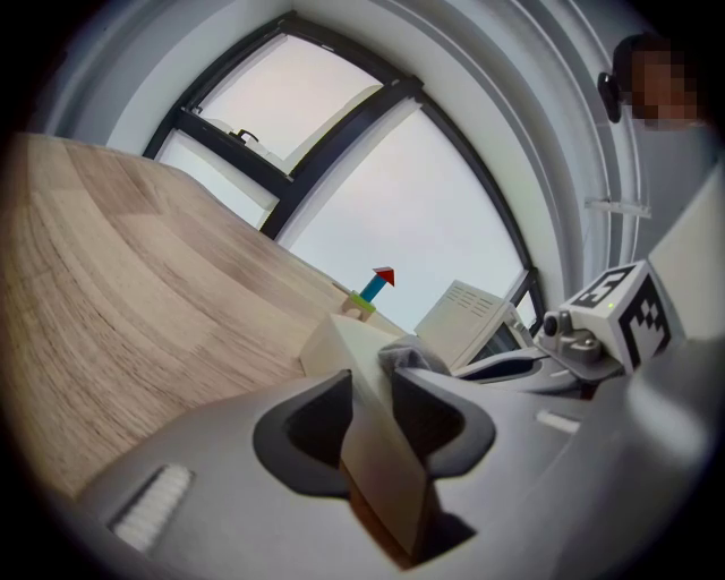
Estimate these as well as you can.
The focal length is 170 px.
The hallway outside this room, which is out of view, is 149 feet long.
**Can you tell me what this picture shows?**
A fisheye view from a gripper holding a pale block-like object, with a wood-grain surface, a small stack of colourful toy blocks, a cube with black-and-white markers and a large dark-framed window.

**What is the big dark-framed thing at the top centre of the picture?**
A window

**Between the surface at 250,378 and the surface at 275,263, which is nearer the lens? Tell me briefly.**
the surface at 250,378

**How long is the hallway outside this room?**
The hallway is 149 feet long.

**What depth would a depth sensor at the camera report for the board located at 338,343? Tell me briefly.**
Roughly 0.13 metres from the viewpoint.

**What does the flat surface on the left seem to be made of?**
Wood, or a wood-look laminate

